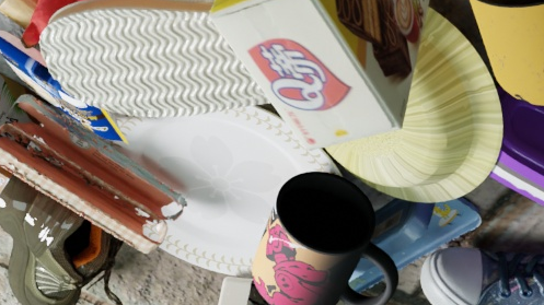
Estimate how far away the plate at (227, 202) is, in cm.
91.0
